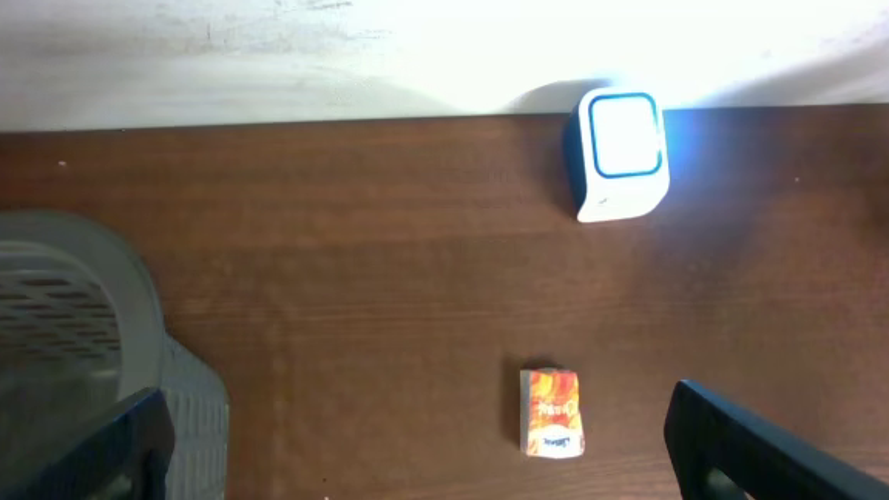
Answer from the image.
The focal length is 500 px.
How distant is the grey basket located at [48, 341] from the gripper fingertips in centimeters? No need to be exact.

The grey basket sits 43 centimetres from the gripper's fingertips.

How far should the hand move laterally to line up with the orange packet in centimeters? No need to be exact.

Seen from the wrist camera, the orange packet is offset from the fingertips by 12 centimetres to the right.

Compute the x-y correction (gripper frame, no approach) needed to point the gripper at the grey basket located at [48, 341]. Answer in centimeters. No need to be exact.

The alignment correction needed for the grey basket located at [48, 341] in the tool frame is 30 centimetres to the left and 18 centimetres down.

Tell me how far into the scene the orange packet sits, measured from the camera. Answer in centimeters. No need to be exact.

The orange packet lies at roughly 47 centimetres from the camera.

